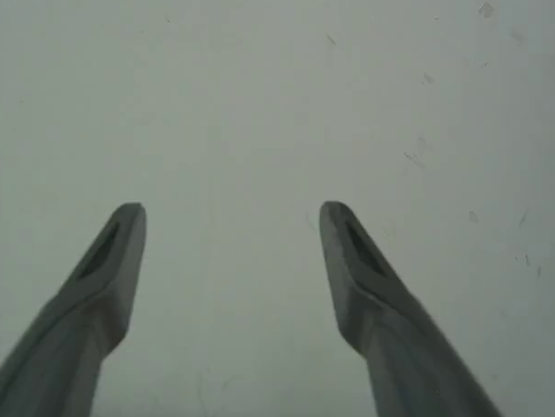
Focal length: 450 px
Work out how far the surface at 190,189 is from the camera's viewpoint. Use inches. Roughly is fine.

22 inches

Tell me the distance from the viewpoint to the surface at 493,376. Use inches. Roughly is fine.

24 inches

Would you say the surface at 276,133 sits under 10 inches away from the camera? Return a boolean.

False

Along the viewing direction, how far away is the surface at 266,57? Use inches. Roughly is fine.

20 inches

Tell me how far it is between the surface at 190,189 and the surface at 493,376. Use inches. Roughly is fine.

18 inches

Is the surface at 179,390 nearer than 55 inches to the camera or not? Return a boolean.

True

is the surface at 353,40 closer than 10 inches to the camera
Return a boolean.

False

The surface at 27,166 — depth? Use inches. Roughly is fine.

21 inches

